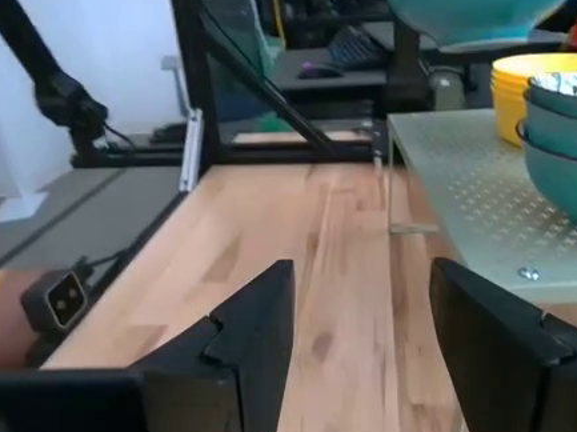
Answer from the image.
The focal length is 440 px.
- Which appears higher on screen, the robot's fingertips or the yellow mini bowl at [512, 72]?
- The yellow mini bowl at [512, 72] is higher in the image.
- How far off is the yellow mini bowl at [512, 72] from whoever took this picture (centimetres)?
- Around 38.6 cm.
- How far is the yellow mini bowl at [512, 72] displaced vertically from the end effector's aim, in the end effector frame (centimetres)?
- 2.9 cm up relative to the gripper axis.
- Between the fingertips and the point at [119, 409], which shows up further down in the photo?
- The point at [119, 409] is further down in the photo.
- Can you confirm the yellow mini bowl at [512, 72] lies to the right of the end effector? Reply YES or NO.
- YES.
